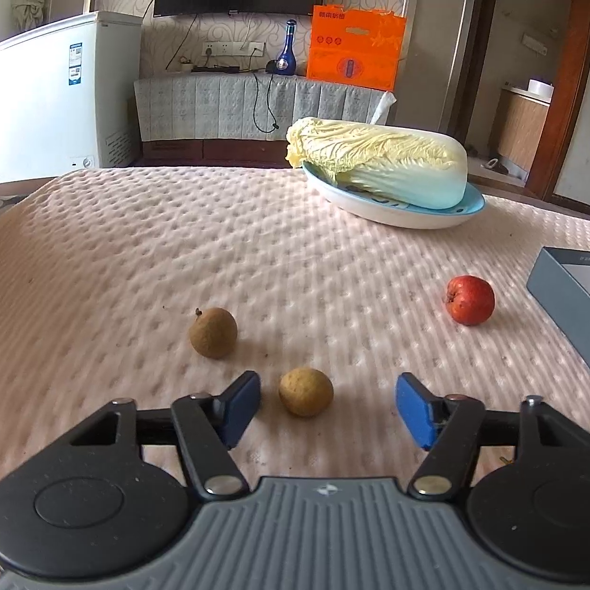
[request] Edge to edge, how wide is the yellowish-brown round fruit located at x=304, y=388? Reply in plain English.
[reply] Something like 2.4 centimetres.
[request] the depth at the red fruit located at x=470, y=300? Reply in plain English.
[reply] I'd say 21.6 centimetres.
[request] What's the spatial distance between the red fruit located at x=470, y=300 and the yellowish-brown round fruit located at x=304, y=388? Reply in plain English.
[reply] It comes to 12.5 centimetres.
